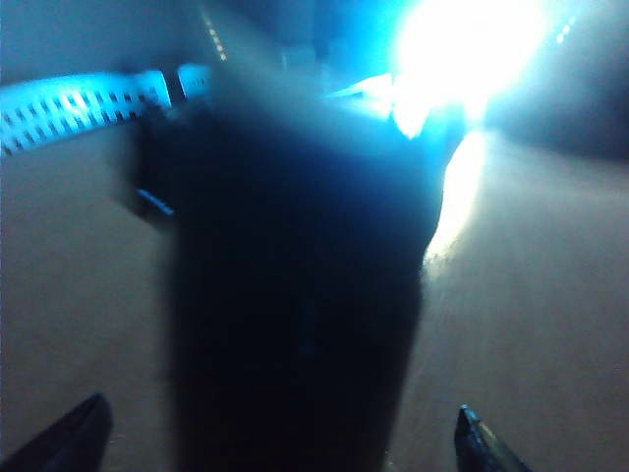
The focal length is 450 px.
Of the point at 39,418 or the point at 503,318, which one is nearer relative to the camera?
the point at 39,418

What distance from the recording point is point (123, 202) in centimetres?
58.5

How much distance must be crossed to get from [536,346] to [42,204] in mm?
571

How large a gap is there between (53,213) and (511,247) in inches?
22.08

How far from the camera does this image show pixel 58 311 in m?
0.368

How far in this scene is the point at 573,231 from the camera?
63.1cm

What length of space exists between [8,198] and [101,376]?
37.6cm

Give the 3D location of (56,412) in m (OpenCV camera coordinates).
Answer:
(-0.164, 0.111, 0.279)

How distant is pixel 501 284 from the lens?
1.572 ft

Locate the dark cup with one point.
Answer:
(296, 296)

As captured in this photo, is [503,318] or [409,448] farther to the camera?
[503,318]

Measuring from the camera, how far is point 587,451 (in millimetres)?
289

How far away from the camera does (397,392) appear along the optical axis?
0.323 m

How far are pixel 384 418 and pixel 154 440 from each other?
14.6 cm

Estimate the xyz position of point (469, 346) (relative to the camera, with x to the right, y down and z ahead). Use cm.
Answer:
(12.5, 9.4, 37.7)

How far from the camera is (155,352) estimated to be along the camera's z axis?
335 millimetres

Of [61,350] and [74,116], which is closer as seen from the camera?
[61,350]

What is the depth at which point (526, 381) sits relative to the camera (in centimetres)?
34.5
